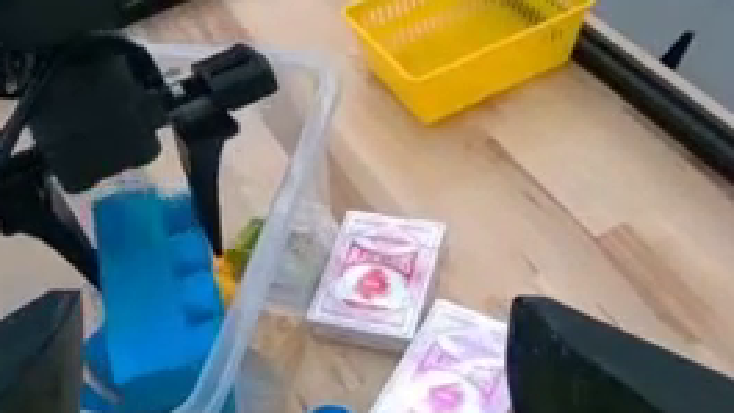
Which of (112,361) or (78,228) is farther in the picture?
(78,228)

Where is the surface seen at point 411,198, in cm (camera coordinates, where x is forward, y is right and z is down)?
(63.8, 2.8, -0.6)

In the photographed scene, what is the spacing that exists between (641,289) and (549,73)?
8.06 inches

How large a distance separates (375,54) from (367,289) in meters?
0.203

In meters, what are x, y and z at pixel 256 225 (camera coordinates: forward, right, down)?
(0.629, -0.079, 0.013)

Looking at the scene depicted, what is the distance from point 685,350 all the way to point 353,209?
0.732ft

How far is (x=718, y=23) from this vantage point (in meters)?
2.063

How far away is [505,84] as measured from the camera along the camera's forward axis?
690 mm

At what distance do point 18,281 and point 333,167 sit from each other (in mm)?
243

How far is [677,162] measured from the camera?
0.636 meters

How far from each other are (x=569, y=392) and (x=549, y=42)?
610mm

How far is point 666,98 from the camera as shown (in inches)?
25.93

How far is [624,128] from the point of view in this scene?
662mm

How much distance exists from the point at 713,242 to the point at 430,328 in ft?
0.601

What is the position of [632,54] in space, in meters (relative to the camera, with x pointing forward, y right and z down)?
(0.693, 0.189, -0.112)

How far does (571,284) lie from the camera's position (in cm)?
57.7

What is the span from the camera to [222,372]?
0.384 meters

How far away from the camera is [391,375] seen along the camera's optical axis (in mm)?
524

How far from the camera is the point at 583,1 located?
67.5cm
